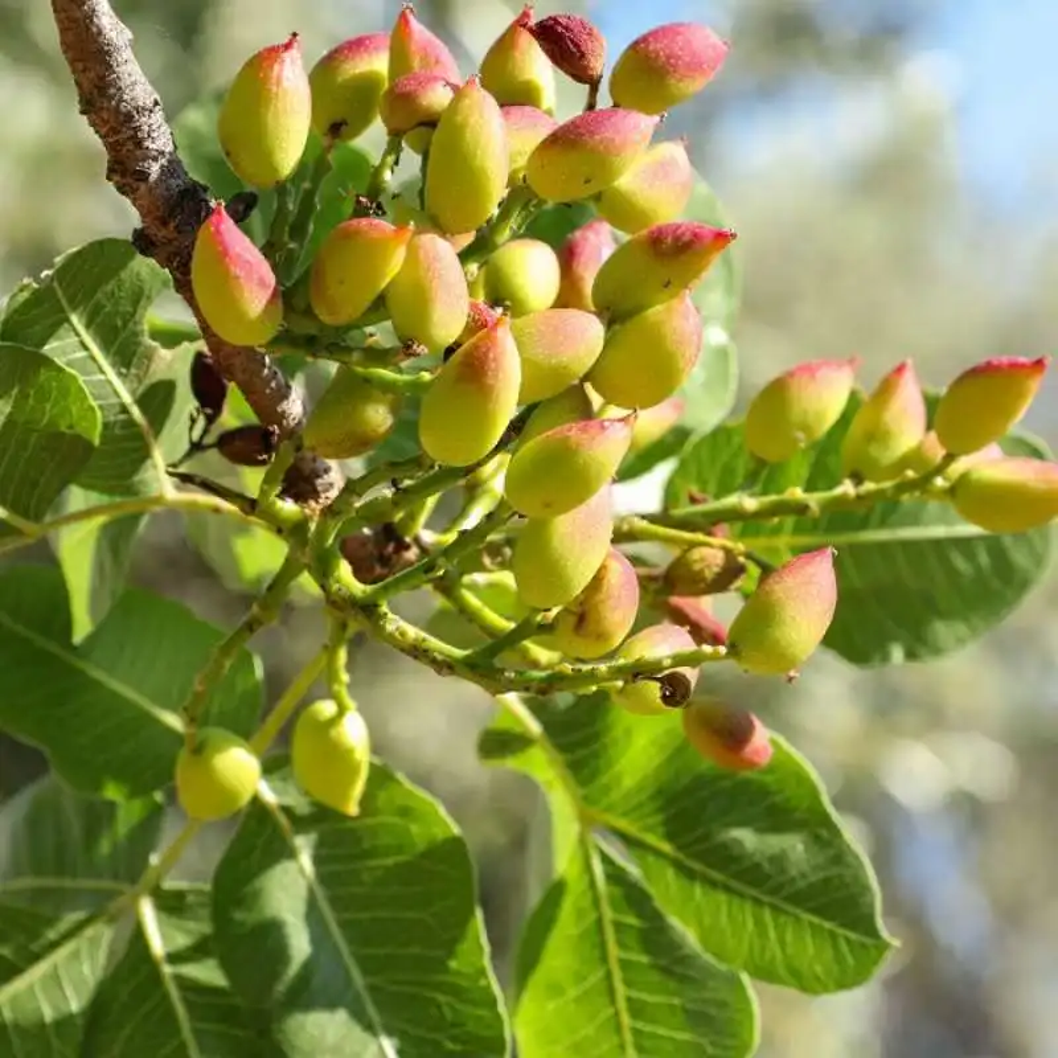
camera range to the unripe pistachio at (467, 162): 29 cm
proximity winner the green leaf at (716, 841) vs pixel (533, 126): Pixel (533, 126)
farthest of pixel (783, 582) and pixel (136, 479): Pixel (136, 479)
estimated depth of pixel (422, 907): 37 cm
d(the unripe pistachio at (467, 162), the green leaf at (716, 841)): 14 cm
